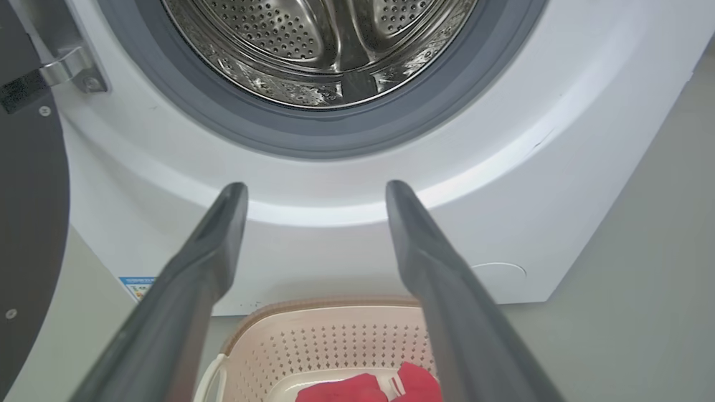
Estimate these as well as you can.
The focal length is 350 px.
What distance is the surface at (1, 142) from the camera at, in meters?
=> 0.208 meters
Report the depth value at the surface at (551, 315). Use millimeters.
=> 581 millimeters
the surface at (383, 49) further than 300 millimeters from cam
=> Yes
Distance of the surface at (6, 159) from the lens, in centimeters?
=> 21.3 centimeters
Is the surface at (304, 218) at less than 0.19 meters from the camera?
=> No
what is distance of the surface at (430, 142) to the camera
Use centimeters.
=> 35.8 centimeters
